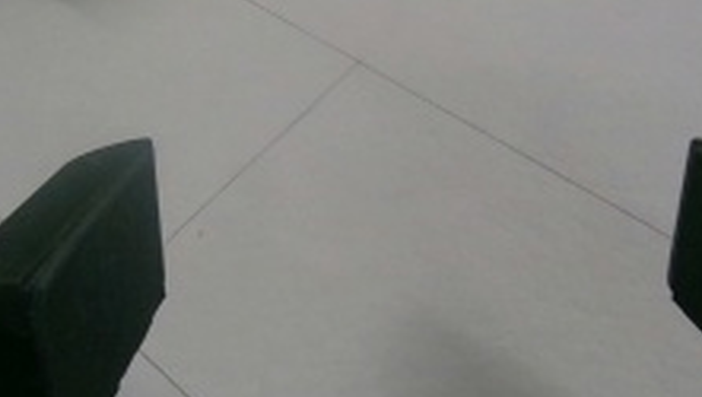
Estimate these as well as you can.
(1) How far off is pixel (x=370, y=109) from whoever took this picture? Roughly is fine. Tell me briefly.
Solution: 185 millimetres or so.
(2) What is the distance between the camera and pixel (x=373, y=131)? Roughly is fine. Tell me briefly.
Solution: Somewhere near 181 millimetres.
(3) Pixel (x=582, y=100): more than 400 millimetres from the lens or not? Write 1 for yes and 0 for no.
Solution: 0
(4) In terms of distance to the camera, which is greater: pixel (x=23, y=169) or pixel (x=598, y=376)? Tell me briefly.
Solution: The farther one is pixel (x=23, y=169).
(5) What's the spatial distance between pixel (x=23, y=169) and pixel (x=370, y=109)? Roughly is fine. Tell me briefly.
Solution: They're about 92 millimetres apart.
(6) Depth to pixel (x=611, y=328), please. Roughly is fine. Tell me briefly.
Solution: Maybe 151 millimetres.
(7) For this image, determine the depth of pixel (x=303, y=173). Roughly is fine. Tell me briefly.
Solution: Depth: 175 millimetres.
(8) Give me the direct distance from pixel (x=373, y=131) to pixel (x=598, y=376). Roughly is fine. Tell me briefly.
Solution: Estimated: 79 millimetres.
